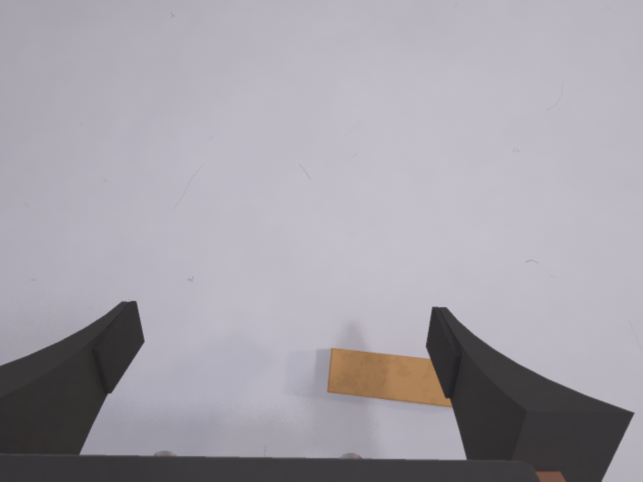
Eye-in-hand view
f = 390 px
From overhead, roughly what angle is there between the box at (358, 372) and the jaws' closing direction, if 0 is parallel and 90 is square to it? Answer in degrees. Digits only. 5
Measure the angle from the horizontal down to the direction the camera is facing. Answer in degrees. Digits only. 73
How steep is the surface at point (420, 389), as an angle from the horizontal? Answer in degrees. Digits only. 0
